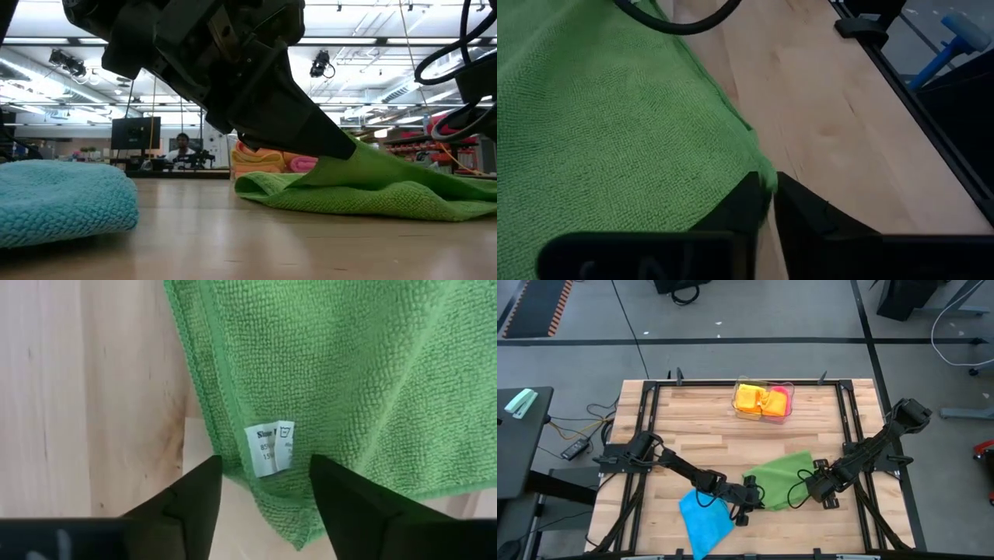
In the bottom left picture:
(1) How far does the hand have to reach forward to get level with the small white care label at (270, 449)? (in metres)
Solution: 0.009
